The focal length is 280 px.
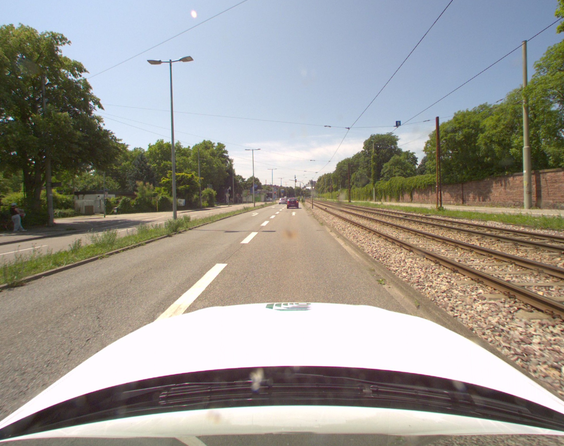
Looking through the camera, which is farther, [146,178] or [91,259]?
[146,178]

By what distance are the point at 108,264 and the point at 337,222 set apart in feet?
37.0

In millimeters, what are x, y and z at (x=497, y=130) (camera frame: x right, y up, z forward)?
(14925, 6292, 18511)

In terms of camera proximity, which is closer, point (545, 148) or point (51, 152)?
point (545, 148)

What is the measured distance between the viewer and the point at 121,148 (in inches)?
930

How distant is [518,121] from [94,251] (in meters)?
24.1

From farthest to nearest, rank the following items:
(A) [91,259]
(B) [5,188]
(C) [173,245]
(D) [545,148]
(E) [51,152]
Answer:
1. (B) [5,188]
2. (E) [51,152]
3. (D) [545,148]
4. (C) [173,245]
5. (A) [91,259]

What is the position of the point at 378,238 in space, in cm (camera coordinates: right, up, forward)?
(311, -48, 899)

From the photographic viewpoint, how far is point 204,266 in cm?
622

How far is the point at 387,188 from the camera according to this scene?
43054 mm

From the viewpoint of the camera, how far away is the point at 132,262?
6.85 meters

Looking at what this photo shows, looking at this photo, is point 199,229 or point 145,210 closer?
point 199,229

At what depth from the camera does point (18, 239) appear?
43.5ft

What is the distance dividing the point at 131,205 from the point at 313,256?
125ft

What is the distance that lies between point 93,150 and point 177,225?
1450 cm

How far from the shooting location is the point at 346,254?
23.5 feet

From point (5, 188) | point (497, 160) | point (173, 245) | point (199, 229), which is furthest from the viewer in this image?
point (5, 188)

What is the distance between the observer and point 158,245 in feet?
30.8

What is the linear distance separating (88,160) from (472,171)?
31.6 meters

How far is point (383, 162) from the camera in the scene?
2185 inches

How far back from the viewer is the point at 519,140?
57.2 ft

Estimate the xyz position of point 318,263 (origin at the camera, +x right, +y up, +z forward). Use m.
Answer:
(0.83, -0.89, 6.37)

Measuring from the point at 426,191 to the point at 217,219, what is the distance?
24.2 metres
